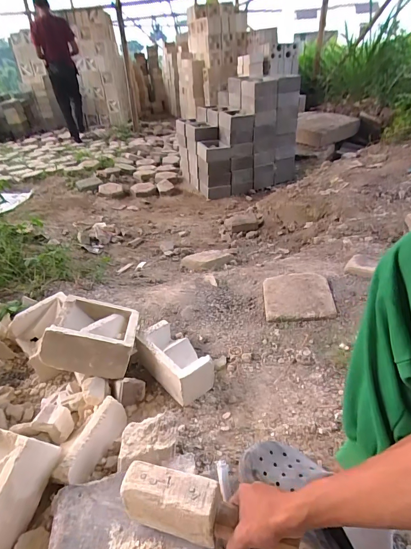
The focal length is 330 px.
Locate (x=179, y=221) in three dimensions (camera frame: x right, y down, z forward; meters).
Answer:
(-0.179, -0.357, 2.241)

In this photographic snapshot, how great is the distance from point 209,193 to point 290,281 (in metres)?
1.727

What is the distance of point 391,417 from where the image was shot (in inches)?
16.48

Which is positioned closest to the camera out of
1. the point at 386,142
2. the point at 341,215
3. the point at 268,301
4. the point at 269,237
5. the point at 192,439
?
the point at 192,439

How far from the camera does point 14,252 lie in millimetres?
1351

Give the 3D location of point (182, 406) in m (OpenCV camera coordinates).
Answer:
(-0.055, 0.312, 0.784)

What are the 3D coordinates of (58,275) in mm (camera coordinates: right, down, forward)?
(-568, 4, 1276)

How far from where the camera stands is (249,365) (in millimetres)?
859

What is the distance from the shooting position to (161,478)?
0.473m

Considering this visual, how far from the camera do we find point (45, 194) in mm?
2355

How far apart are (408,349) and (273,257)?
1.270m

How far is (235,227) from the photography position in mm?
2027

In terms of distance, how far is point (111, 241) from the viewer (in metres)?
2.000

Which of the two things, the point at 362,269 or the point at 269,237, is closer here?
the point at 362,269

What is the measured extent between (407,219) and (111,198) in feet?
6.300

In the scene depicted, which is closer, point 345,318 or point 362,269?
point 345,318

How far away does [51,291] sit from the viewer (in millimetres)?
1165

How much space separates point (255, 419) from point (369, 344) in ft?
1.277

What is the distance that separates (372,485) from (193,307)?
76.6 centimetres

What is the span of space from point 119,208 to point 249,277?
1.500 metres

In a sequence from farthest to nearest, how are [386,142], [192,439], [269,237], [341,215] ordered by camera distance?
[386,142]
[269,237]
[341,215]
[192,439]

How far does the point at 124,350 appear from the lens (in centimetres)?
77.7

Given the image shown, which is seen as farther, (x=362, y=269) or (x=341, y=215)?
(x=341, y=215)
